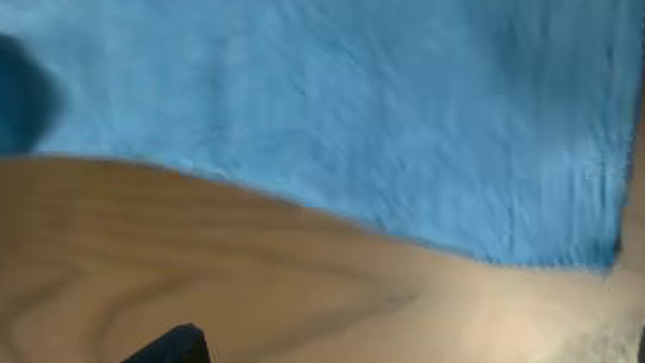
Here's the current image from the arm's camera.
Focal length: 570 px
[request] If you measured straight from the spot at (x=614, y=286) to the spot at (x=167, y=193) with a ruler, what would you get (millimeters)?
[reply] 179 millimeters
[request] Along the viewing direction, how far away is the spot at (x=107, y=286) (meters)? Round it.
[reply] 0.29 meters
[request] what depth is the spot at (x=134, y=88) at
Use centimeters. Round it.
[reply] 25 centimeters
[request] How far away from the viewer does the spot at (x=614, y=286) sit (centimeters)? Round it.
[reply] 14 centimeters
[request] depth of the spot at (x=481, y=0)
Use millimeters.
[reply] 149 millimeters
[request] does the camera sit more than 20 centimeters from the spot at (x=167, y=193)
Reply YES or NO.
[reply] YES
